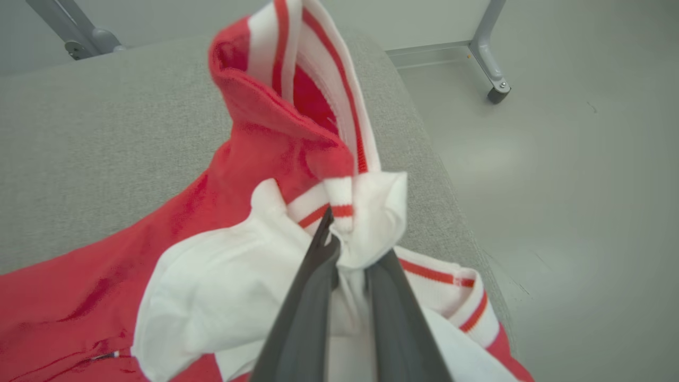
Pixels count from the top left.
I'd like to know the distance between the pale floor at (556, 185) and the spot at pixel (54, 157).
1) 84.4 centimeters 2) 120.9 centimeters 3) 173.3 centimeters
1

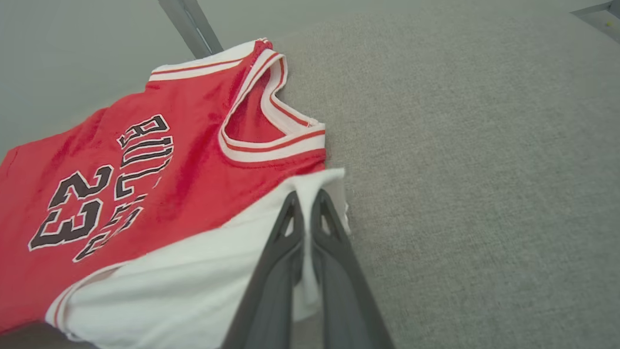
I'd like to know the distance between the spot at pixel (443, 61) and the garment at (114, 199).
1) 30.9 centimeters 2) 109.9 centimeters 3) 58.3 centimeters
1

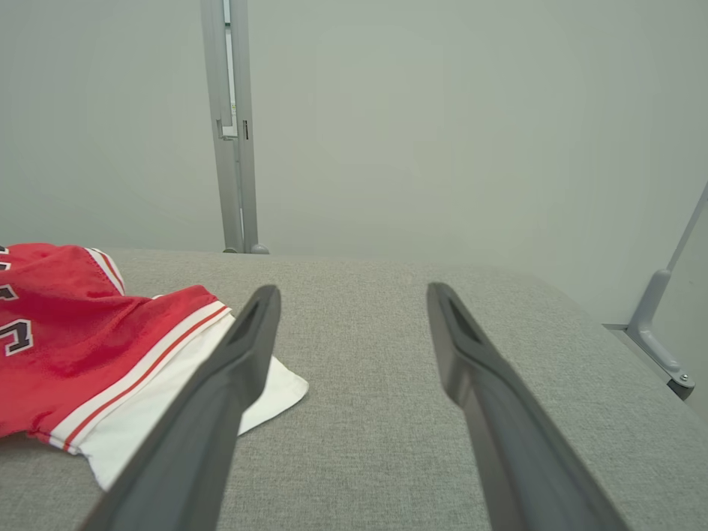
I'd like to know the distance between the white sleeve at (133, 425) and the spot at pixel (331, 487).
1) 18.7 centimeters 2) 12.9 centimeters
2

